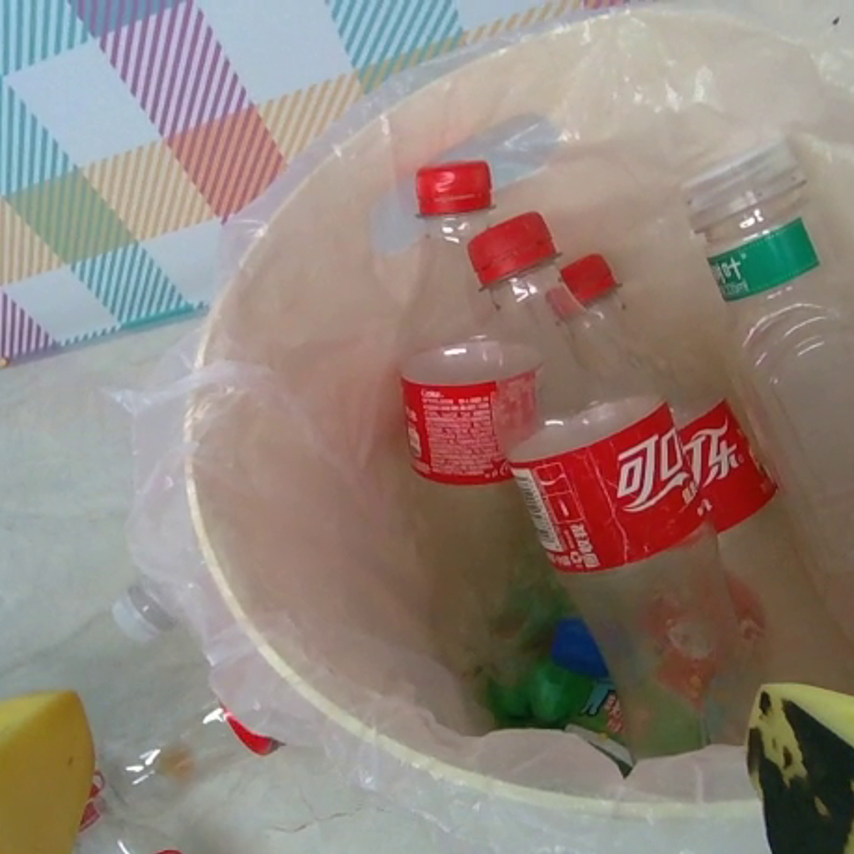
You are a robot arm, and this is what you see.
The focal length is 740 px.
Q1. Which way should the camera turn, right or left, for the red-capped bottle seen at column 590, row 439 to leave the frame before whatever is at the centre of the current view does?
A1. left

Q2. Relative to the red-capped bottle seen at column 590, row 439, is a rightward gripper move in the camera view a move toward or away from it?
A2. toward

